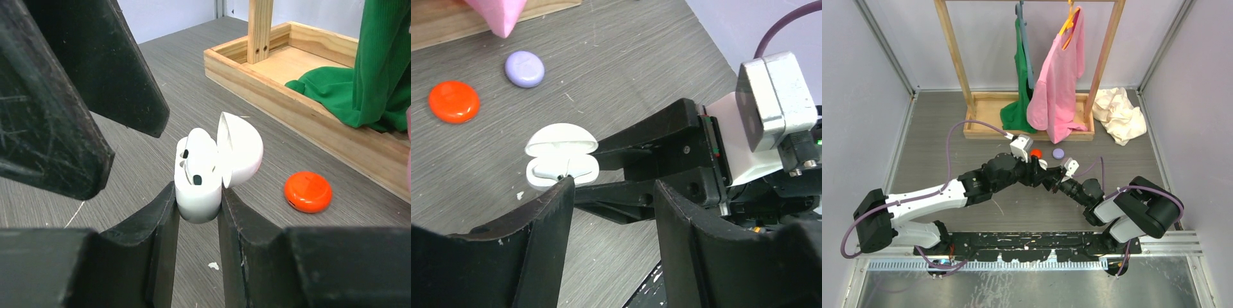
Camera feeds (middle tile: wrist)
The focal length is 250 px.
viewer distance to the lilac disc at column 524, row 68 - 12.6 inches
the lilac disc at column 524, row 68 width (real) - 1.9 inches
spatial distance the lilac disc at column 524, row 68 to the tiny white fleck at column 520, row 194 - 6.3 inches
